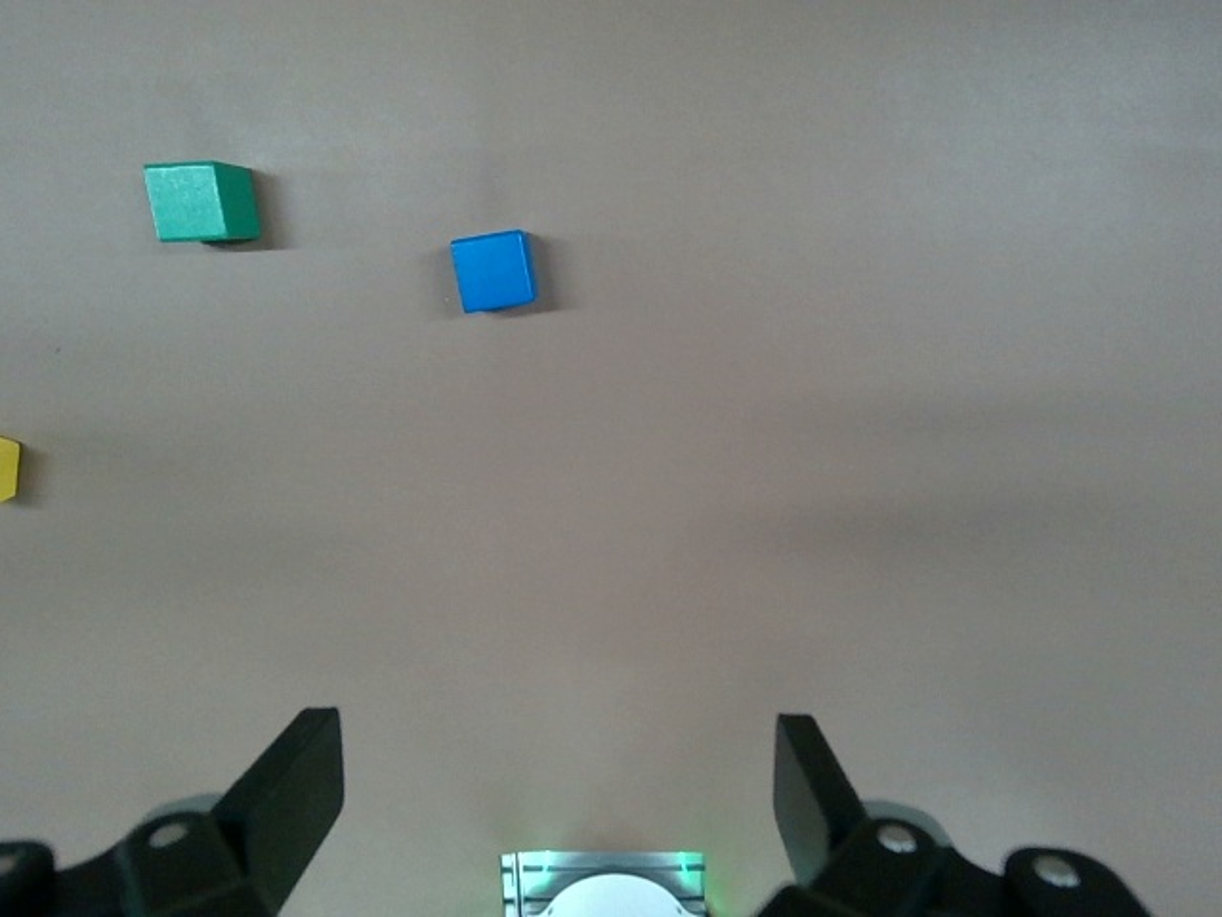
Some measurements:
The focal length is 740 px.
Input: When the green block at column 201, row 201 is pulled away from the blue block at column 493, row 268, which side of the green block at column 201, row 201 goes last, right or left?
Output: Right.
Input: From which side of the photo should a sideways-moving cover start so that the blue block at column 493, row 268 stays visible longer than the green block at column 201, row 201, left or right?
Output: Left.
